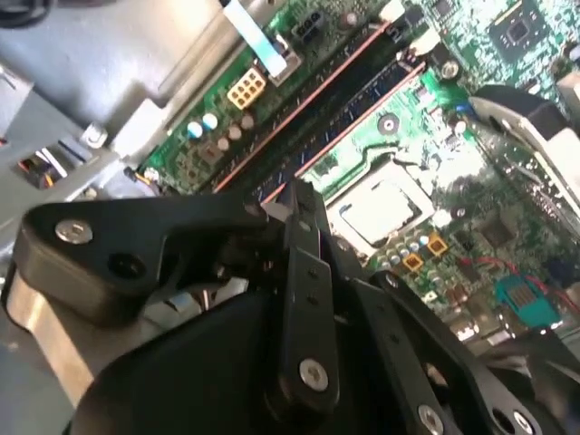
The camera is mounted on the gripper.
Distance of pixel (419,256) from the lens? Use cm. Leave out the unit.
23.4

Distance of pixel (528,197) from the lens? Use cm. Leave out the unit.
19.0

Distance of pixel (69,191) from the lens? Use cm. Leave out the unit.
16.7

